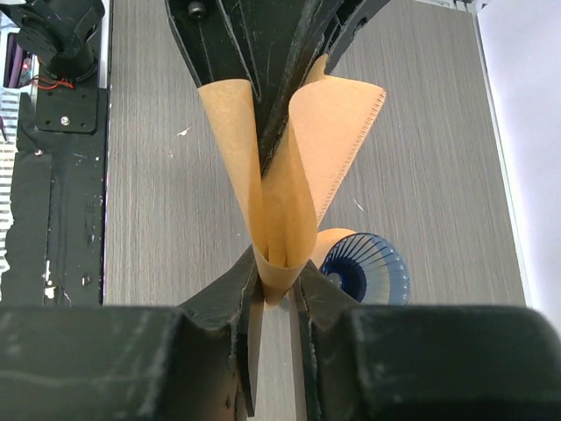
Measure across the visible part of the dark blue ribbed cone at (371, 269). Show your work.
True span ≈ 8.8 cm
Opposite edges: (337, 243), (408, 299)
Apparent span = √((408 − 337)² + (299 − 243)²) = 90 px
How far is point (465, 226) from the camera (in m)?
0.615
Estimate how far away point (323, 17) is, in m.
0.122
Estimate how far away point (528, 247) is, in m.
0.644
